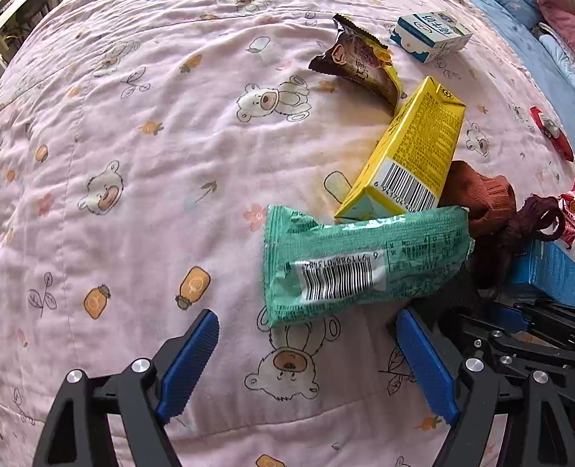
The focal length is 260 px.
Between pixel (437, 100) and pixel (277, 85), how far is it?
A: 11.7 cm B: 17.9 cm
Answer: A
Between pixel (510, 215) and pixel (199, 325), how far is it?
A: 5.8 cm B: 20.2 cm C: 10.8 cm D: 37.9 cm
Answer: B
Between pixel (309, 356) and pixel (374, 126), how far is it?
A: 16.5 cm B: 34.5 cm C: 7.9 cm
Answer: A
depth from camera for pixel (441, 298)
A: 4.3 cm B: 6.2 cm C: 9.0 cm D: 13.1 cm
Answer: D
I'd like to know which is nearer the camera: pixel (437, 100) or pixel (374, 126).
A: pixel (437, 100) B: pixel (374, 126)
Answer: A
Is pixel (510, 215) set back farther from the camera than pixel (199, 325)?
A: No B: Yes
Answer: B
